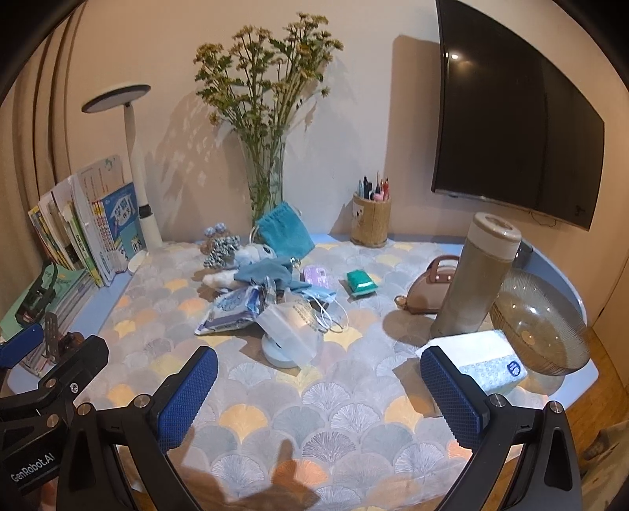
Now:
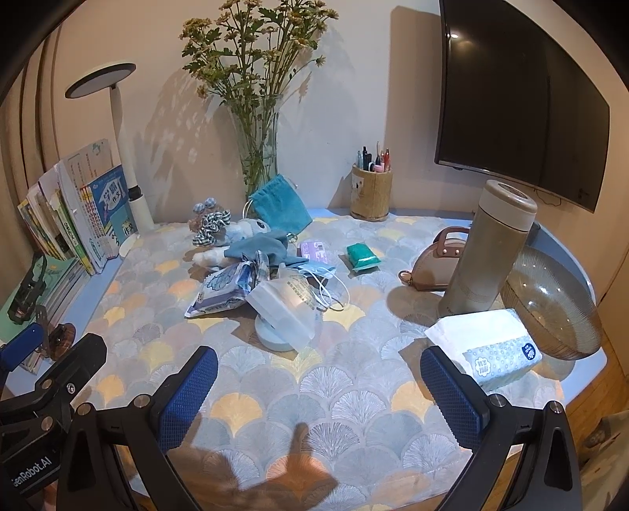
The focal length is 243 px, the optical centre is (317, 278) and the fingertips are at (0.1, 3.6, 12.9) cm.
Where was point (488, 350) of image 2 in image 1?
[474, 368]
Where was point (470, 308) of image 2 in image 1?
[458, 330]
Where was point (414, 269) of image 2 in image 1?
[409, 294]
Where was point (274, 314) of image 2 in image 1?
[281, 334]
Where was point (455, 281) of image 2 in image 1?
[445, 306]
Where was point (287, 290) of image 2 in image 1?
[293, 313]
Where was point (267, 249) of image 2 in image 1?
[274, 274]
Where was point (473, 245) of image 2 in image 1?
[462, 273]
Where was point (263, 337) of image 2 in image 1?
[269, 355]
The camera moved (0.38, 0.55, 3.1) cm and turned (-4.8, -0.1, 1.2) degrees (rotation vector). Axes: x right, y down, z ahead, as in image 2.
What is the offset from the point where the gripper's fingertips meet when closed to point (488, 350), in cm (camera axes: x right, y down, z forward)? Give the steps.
Same point in image 1: (474, 368)
Lens distortion: too large to triangulate
Depth ≈ 19.6 cm
Right of the camera ≈ 17.7 cm
Down from the camera ≈ 7.5 cm
From the fingertips = (right, down, depth) - fingertips = (17.7, 7.5, 19.6) - (0.1, 3.6, 12.9) = (17.6, 3.9, 6.7) cm
Between the fingers? no
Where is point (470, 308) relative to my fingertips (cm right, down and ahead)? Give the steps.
Same point in image 1: (458, 330)
Lens distortion: too large to triangulate
Depth ≈ 25.4 cm
Right of the camera ≈ 18.9 cm
Down from the camera ≈ 3.7 cm
From the fingertips = (right, down, depth) - fingertips = (18.9, 3.7, 25.4) - (0.1, 3.6, 12.9) = (18.8, 0.1, 12.5) cm
Between the fingers? no
